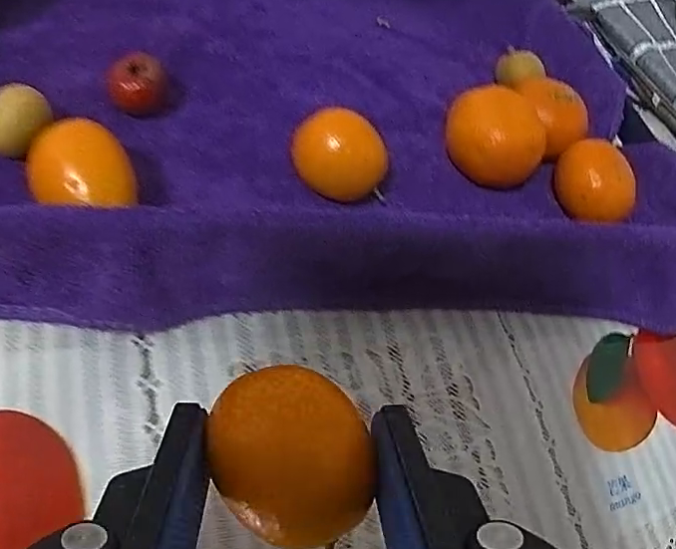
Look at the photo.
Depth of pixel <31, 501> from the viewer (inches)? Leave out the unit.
5.3
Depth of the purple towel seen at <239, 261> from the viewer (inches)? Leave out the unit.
6.6
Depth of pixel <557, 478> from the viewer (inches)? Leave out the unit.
7.3
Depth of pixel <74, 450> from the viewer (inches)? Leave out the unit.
5.8
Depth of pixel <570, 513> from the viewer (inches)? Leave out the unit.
7.1
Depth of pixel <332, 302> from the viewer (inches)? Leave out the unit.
7.6
